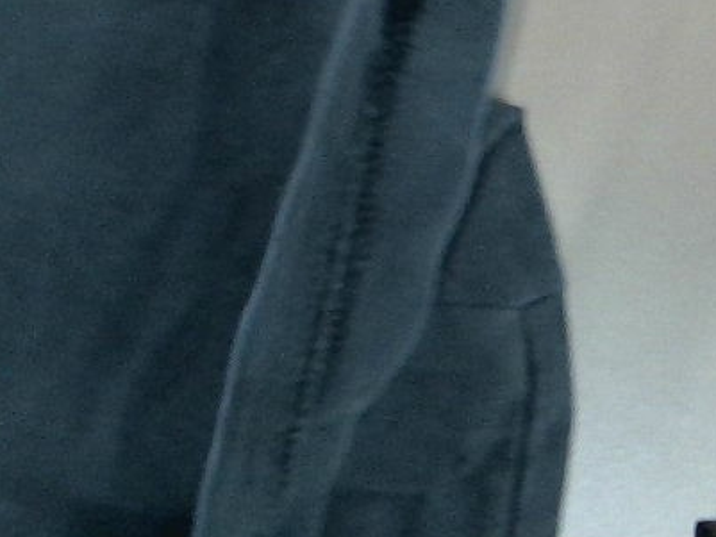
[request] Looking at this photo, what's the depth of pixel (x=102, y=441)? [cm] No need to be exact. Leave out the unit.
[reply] 16
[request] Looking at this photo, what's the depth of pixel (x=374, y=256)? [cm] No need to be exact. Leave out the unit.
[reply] 17
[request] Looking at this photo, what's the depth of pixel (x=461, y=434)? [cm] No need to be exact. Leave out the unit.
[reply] 17
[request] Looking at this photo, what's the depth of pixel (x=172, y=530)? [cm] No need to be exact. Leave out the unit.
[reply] 16
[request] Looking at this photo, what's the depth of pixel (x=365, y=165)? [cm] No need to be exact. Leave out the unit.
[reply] 17
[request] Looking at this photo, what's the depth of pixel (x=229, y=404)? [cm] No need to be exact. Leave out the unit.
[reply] 16
